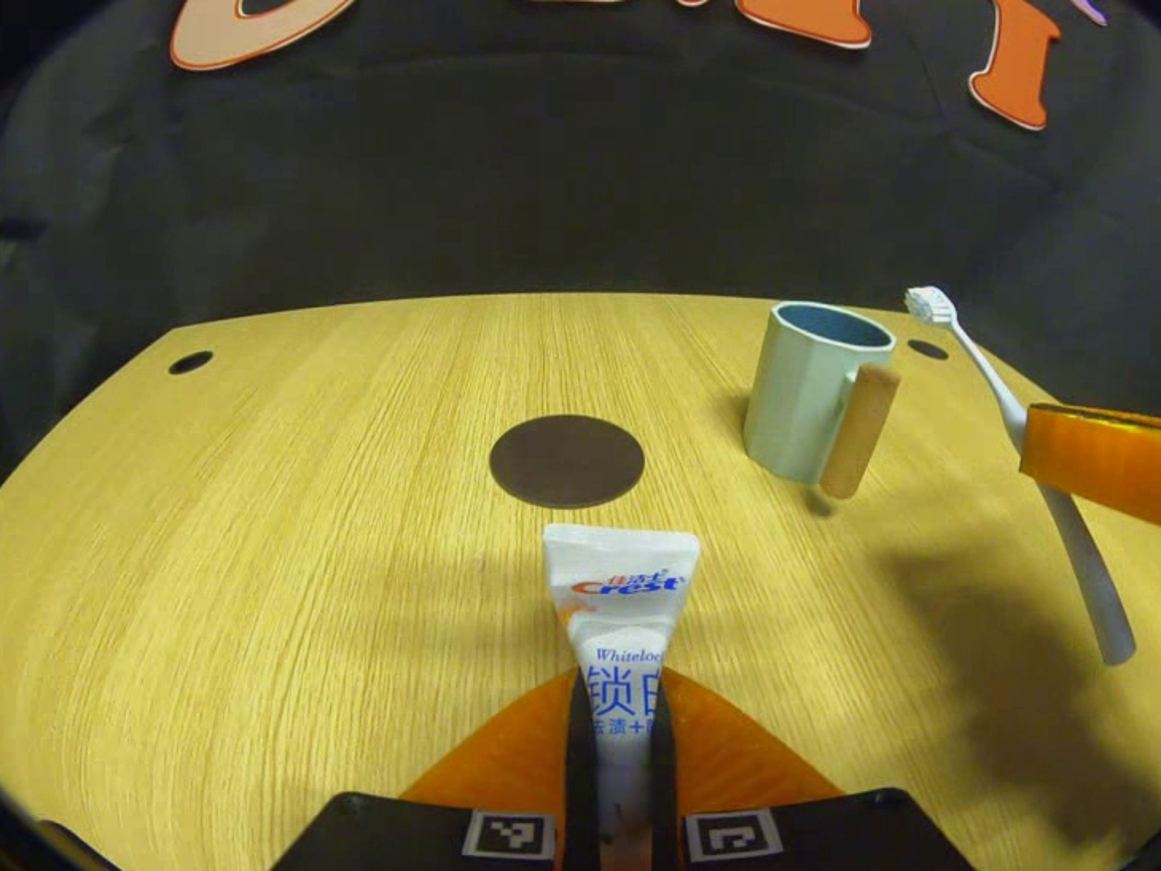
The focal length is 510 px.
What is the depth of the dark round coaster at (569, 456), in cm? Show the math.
Real span ~ 9.1 cm
Edges: (489, 461), (642, 461)
Span in pixels = 642 - 489 = 153 px
Distance from the camera = focal length * real span / span in pixels = 510 * 9.1 / 153 = 30.3 cm
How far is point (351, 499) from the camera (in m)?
0.261
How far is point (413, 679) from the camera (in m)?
0.181
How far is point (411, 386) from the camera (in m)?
0.360
